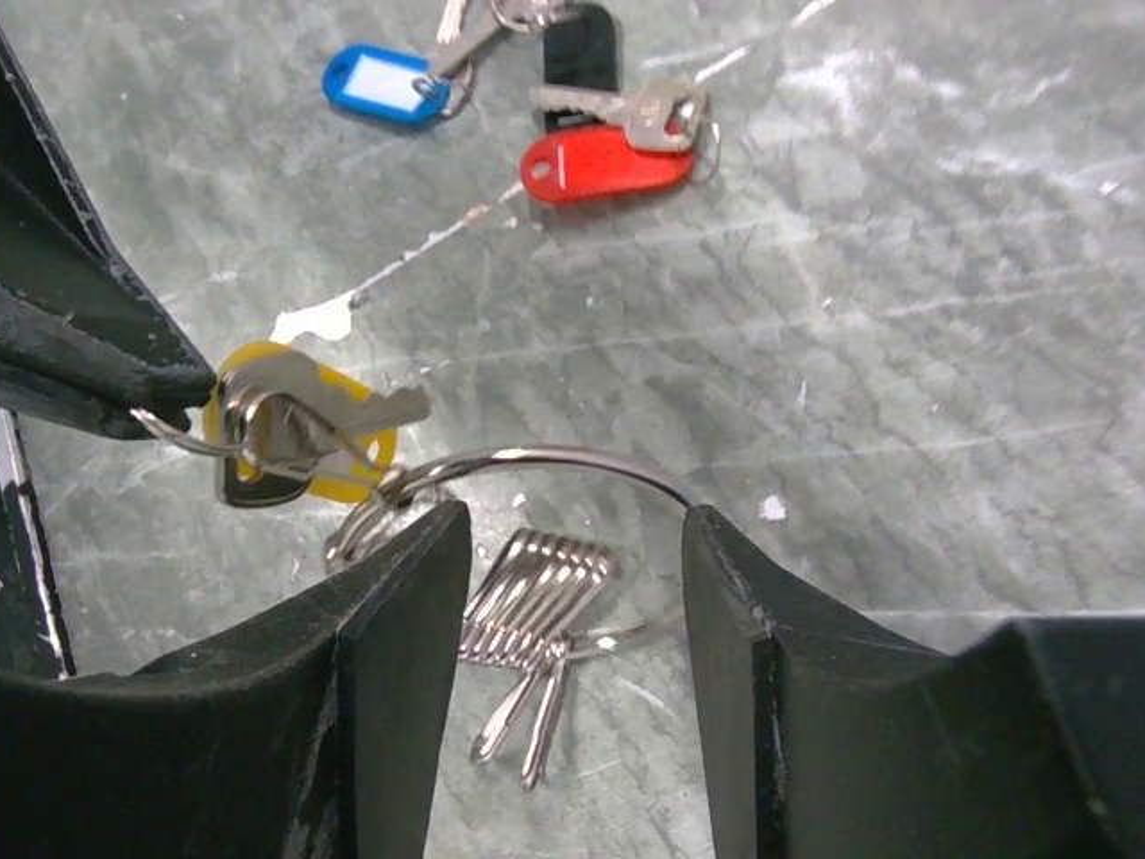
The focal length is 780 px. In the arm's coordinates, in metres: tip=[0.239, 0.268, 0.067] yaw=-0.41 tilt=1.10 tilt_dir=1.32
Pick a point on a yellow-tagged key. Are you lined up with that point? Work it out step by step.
Yellow-tagged key: at (303, 426)
Spot straight below the gripper: (648, 540)
Gap right in the image ≈ -0.028 m
Gap up in the image ≈ 0.011 m
Image right, in the arm's axes = (cos(yaw), sin(yaw)) = (cos(-0.41), sin(-0.41)) = (0.917, -0.399)
Image up, in the arm's axes = (-sin(yaw), cos(yaw)) = (0.399, 0.917)
Move = gap right · image right + gap up · image up = -0.028 · (0.917, -0.399) + 0.011 · (0.399, 0.917) = (-0.021, 0.021) m
Goal = tip + move = (0.239, 0.268) + (-0.021, 0.021) = (0.218, 0.289) m
Length of the move = √((-0.021)² + 0.021²) = 0.030 m
Lined up (within 0.02 m)? 0.030 ≥ 0.02, so no
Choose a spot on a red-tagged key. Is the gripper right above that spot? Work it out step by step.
Red-tagged key: at (607, 165)
Spot straight below the gripper: (648, 540)
Gap right in the image ≈ -0.008 m
Gap up in the image ≈ 0.101 m
Image right, in the arm's axes = (cos(yaw), sin(yaw)) = (cos(-0.41), sin(-0.41)) = (0.917, -0.399)
Image up, in the arm's axes = (-sin(yaw), cos(yaw)) = (0.399, 0.917)
Move = gap right · image right + gap up · image up = -0.008 · (0.917, -0.399) + 0.101 · (0.399, 0.917) = (0.033, 0.096) m
Goal = tip + move = (0.239, 0.268) + (0.033, 0.096) = (0.272, 0.364) m
Length of the move = √(0.033² + 0.096²) = 0.102 m
Lined up (within 0.02 m)? 0.102 ≥ 0.02, so no
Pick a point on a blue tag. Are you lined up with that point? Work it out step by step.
Blue tag: at (385, 85)
Spot straight below the gripper: (648, 540)
Gap right in the image ≈ -0.081 m
Gap up in the image ≈ 0.141 m
Image right, in the arm's axes = (cos(yaw), sin(yaw)) = (cos(-0.41), sin(-0.41)) = (0.917, -0.399)
Image up, in the arm's axes = (-sin(yaw), cos(yaw)) = (0.399, 0.917)
Move = gap right · image right + gap up · image up = -0.081 · (0.917, -0.399) + 0.141 · (0.399, 0.917) = (-0.018, 0.162) m
Goal = tip + move = (0.239, 0.268) + (-0.018, 0.162) = (0.221, 0.430) m
Length of the move = √((-0.018)² + 0.162²) = 0.163 m
Lined up (within 0.02 m)? 0.163 ≥ 0.02, so no
